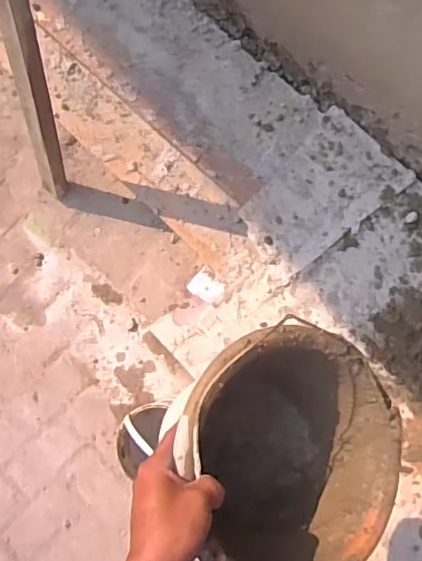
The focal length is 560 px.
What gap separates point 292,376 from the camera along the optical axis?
2.098 ft

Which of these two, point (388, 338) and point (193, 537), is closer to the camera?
point (193, 537)

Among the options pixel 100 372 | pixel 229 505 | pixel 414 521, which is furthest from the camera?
pixel 100 372

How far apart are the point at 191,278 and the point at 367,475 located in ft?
2.485

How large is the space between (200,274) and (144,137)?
0.322m

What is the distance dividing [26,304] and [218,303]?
0.495 metres

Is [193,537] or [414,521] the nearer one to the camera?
[193,537]

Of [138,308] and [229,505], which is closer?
[229,505]

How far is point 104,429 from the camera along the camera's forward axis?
1.279 meters

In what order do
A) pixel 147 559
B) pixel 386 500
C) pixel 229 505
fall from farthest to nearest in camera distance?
1. pixel 229 505
2. pixel 386 500
3. pixel 147 559

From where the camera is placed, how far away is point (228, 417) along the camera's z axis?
2.065 ft

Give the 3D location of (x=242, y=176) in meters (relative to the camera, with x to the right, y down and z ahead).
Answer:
(0.064, -0.215, 1.210)

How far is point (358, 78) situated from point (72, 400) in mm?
892

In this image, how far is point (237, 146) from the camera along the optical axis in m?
1.219

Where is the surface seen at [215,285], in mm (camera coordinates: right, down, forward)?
(10, 13, 1261)

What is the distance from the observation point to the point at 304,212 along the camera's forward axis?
116.4 cm

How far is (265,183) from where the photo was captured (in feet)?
3.923

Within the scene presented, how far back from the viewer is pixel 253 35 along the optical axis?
1.210 metres

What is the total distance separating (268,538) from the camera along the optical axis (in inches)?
24.69

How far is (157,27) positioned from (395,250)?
68.4 cm

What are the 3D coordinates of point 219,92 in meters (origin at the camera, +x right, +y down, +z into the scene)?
(0.016, -0.391, 1.228)

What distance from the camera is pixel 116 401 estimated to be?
128.8cm

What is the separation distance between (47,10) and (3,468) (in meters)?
1.032
